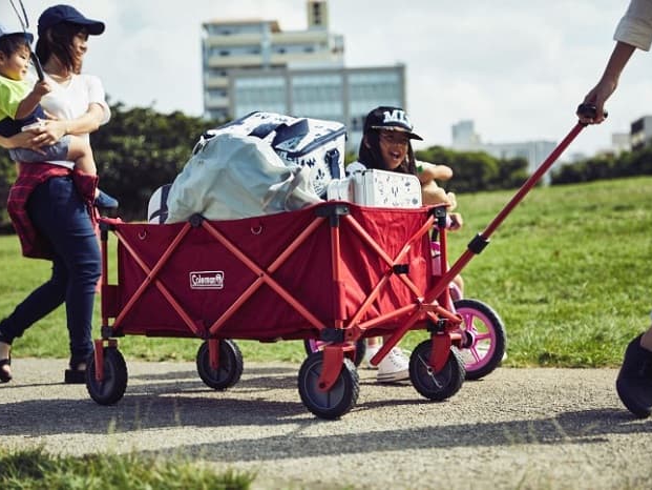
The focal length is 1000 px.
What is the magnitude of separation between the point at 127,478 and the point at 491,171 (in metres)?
61.5

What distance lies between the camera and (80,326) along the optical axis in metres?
5.52

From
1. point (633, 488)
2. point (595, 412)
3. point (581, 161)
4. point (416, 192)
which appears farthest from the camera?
point (581, 161)

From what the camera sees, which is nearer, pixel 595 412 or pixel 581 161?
pixel 595 412

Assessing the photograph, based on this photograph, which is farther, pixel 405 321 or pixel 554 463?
pixel 405 321

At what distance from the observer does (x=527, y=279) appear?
10370 millimetres

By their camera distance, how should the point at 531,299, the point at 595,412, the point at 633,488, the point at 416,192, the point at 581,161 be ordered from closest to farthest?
the point at 633,488
the point at 595,412
the point at 416,192
the point at 531,299
the point at 581,161

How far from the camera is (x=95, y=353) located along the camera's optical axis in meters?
4.96

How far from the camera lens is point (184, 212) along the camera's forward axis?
461 centimetres

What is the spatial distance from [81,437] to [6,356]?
2.13 m

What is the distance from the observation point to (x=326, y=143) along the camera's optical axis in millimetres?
4652

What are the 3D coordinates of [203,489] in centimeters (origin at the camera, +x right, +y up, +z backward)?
(-35, -69, -282)

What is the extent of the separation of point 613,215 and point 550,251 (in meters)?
4.16

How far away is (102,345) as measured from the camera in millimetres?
4936

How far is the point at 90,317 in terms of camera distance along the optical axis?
5.56 metres

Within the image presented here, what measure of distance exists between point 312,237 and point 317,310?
1.02 feet

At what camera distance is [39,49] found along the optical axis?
5.53m

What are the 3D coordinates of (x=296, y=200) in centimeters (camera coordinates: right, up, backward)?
(-13, 19, -437)

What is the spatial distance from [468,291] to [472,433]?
6433mm

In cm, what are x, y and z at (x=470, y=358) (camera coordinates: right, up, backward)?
(78, -61, -537)

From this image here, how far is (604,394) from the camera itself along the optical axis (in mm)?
4525

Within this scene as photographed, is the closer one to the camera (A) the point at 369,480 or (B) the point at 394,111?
(A) the point at 369,480

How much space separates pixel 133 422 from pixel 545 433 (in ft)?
5.81
